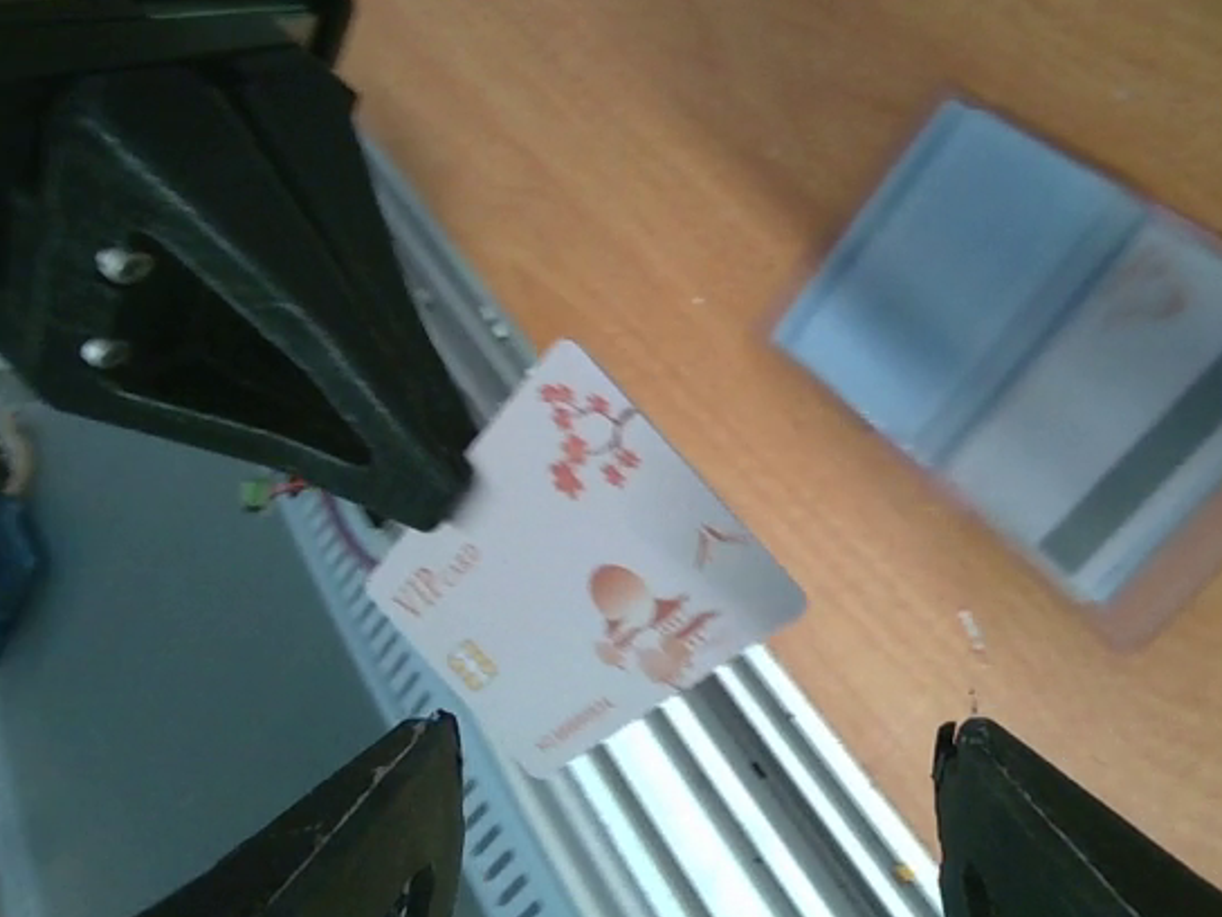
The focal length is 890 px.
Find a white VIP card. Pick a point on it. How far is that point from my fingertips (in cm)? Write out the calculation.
Where the fingertips would meet: pixel (697, 763), depth ≈ 9.5 cm
White VIP card: pixel (591, 580), depth ≈ 14.5 cm
Forward = object depth - fingertip depth = 14.5 - 9.5 = 5.0 cm
Right of the fingertips ≈ -1.7 cm
Down from the fingertips ≈ -1.2 cm
Distance = √(forward² + right² + down²) = √(5.0² + (-1.7)² + (-1.2)²) = 5.4 cm
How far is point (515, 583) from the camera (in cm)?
15.4
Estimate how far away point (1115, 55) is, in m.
0.26
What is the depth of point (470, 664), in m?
0.17
